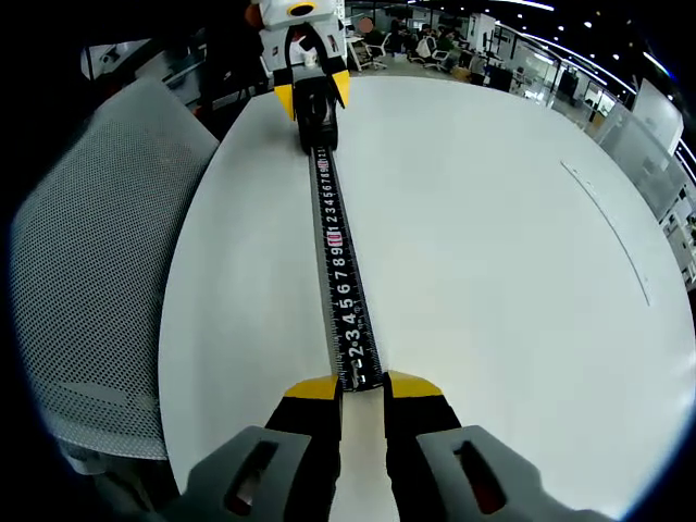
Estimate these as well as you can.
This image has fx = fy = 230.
Please tell me the depth of the point at (201, 362) as seen from the camera. [cm] Number only.
Answer:
12.8
Please compare the blade at (338, 262) and the point at (330, 169) and say which is nearer to the camera.
Answer:
blade at (338, 262)
Please estimate how far the point at (330, 169) lies from the blade at (338, 262). [cm] Number only.
Answer:
10.9
Given the point at (223, 97) and the point at (524, 320), return the one farther from the camera.
Answer:
point at (223, 97)
the depth at the point at (291, 224)? [cm] Number only.
Answer:
18.8
Which one is farther, camera-wise: the point at (386, 119) or the point at (334, 146)?
Answer:
point at (386, 119)
In three-dimensional space, how far apart are the point at (223, 97) and the point at (386, 119)? [cm] Number only.
Answer:
96.1
Any idea how far the point at (291, 224) is from the point at (524, 320)? [cm] Number only.
Answer:
20.3
